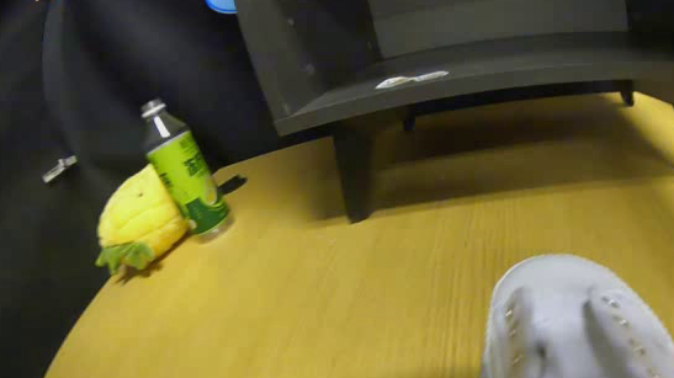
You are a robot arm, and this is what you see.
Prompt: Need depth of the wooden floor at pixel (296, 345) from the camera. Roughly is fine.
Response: 269 mm

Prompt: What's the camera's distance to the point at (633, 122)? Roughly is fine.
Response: 415 mm

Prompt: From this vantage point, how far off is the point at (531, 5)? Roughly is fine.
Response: 475 mm

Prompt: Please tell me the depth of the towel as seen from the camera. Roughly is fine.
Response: can't see any towel

